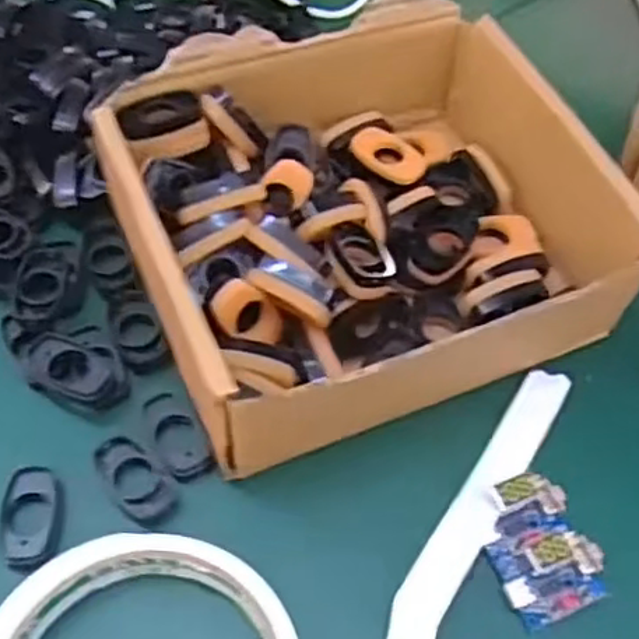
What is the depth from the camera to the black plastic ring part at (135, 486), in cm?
27.9
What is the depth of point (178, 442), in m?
0.29
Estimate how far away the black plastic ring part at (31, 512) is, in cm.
26.7
